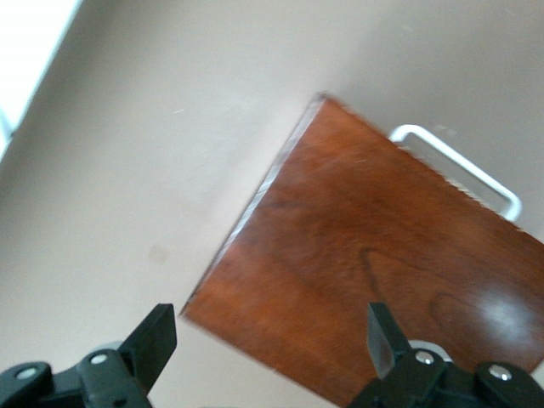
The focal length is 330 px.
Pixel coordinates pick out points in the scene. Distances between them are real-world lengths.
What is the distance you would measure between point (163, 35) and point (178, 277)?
14.73 inches

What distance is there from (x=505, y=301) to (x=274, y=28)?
447 millimetres

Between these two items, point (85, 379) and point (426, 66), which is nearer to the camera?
point (85, 379)

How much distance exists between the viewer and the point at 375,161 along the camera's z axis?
30.0cm

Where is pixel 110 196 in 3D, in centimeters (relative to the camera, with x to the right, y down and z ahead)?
(-26.1, -1.7, 52.2)

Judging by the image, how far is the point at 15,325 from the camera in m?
0.565

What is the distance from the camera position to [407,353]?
11.3cm

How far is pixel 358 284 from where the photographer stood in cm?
32.2

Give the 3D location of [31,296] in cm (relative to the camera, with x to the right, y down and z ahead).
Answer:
(-41.4, 15.1, 55.5)

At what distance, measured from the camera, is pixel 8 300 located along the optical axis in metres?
0.557

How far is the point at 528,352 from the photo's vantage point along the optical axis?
13.25 inches

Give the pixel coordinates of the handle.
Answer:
(463, 166)

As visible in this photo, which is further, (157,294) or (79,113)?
(157,294)

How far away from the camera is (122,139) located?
0.506 m

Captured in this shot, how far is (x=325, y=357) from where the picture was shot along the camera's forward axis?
338 mm

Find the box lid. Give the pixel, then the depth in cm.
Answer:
(374,280), 32.2 cm

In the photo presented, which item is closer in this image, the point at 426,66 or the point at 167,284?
the point at 426,66

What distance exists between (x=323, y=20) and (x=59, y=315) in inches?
25.13

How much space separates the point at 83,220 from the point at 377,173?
1.530 feet
